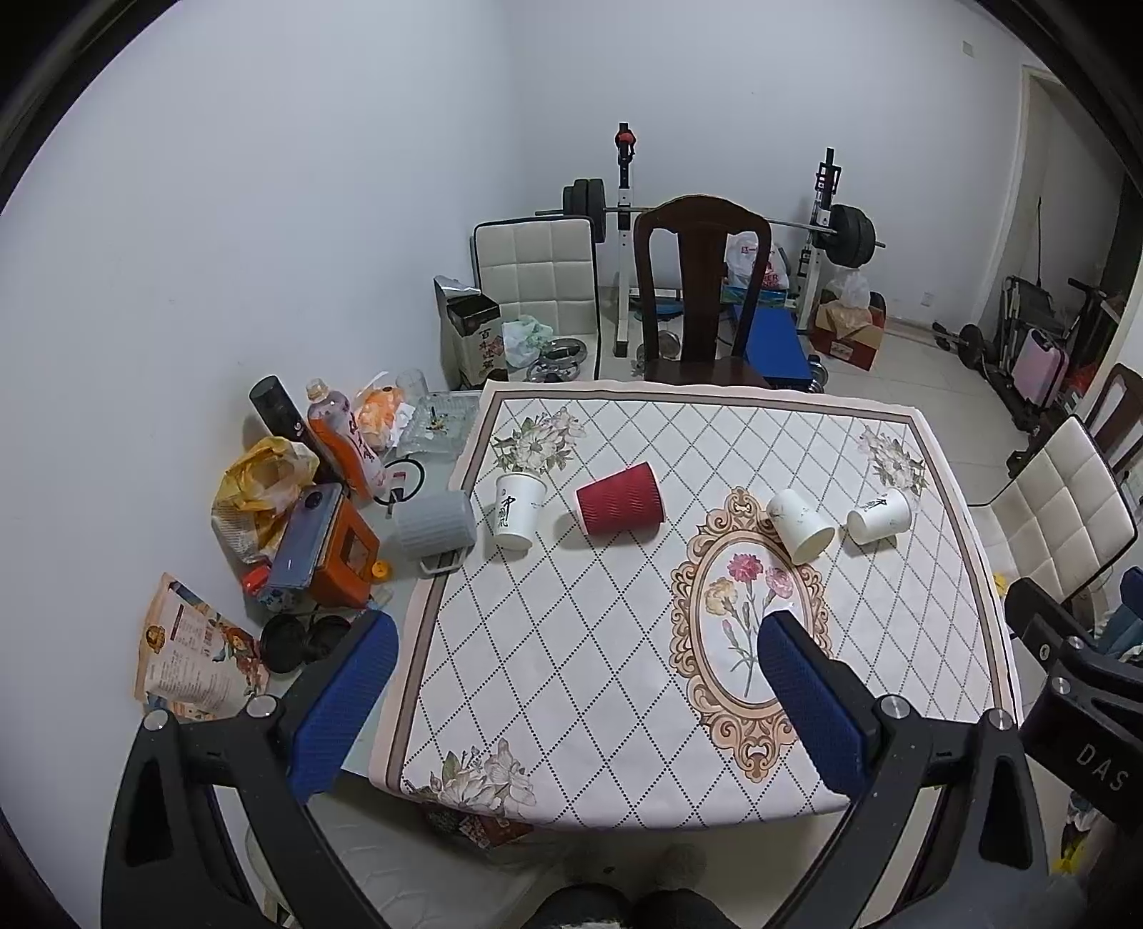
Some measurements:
If the robot clears objects from right to left in the image, which does it pick first, the red ribbed paper cup near <625, 501> or the white cup near <799, 524>? the white cup
If the picture were rotated 90 degrees clockwise, would the red ribbed paper cup near <625, 501> appear above or below the white cup near <799, 524>? above
